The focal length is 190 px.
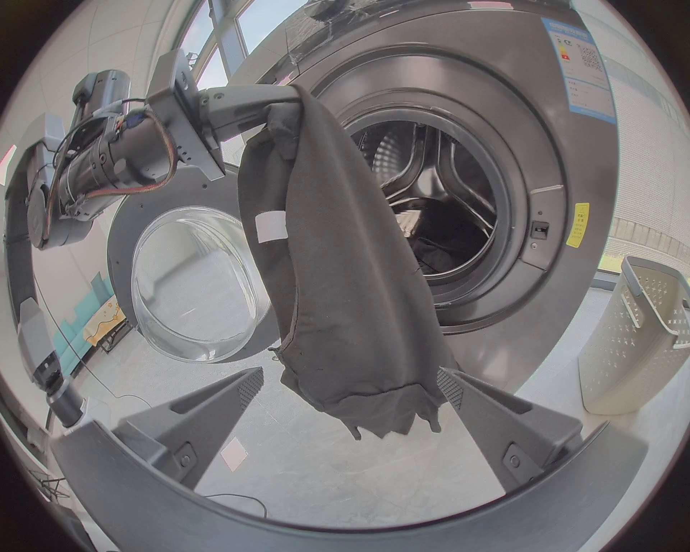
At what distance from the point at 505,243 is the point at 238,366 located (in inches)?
36.62

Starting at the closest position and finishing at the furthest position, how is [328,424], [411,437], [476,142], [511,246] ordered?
[476,142] → [511,246] → [411,437] → [328,424]

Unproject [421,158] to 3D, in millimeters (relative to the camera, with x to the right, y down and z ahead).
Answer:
(197, -302, 414)

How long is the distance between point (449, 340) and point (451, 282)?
0.117 m

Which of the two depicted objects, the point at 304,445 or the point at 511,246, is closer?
the point at 511,246

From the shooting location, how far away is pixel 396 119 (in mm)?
176

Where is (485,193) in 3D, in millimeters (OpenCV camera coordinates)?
(357, -210, 384)

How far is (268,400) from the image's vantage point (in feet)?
1.794

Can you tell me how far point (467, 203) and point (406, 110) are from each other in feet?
1.179

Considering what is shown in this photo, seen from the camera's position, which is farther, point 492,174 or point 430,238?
point 430,238

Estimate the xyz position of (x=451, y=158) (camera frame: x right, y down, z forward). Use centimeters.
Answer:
(26.1, -28.9, 37.7)

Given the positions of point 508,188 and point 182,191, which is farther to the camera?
point 182,191

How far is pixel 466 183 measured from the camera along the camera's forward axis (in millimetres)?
392

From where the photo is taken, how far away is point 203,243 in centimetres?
28.9

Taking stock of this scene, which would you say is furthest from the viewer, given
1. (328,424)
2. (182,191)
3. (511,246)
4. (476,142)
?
(328,424)

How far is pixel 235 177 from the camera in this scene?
0.886 feet

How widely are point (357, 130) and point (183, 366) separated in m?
1.158

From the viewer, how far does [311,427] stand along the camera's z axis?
44.8cm

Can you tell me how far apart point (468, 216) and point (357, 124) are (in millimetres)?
397

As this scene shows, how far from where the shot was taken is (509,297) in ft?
0.724

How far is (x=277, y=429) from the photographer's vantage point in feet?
1.488

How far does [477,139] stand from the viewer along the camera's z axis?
0.146 m

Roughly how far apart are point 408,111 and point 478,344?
1.279ft
